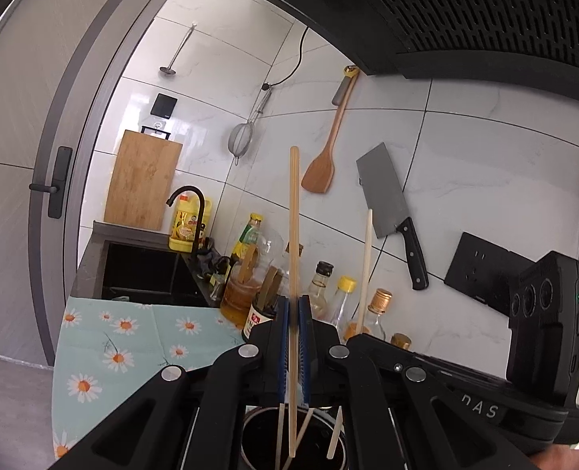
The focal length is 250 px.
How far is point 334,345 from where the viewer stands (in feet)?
0.28

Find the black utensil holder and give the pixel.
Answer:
(260,453)

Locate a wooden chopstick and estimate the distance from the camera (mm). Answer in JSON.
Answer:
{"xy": [294, 215], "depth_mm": 136}

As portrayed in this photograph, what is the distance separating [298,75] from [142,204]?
77.3 cm

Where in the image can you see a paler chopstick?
(366, 263)

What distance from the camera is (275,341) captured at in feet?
0.28

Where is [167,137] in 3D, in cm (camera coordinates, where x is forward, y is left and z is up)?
(84.1, 48.3, 38.7)

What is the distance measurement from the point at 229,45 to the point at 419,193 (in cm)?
99.7

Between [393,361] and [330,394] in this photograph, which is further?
[393,361]

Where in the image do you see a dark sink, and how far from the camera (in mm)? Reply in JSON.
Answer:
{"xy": [142, 271], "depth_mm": 859}

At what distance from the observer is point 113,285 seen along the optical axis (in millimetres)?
791

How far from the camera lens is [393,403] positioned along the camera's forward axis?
0.06 meters

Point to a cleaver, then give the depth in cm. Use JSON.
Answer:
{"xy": [386, 199], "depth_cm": 43.9}

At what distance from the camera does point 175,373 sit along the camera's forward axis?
0.06 m

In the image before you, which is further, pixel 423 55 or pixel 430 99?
pixel 430 99

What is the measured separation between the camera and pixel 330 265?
0.49 m

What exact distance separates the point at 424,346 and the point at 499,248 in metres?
0.20

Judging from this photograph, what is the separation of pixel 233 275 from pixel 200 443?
1.943 feet

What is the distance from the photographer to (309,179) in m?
0.62

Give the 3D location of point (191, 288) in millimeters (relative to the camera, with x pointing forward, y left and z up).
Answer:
(779, 332, -179)

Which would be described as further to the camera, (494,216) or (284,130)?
(284,130)

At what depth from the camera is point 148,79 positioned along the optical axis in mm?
703
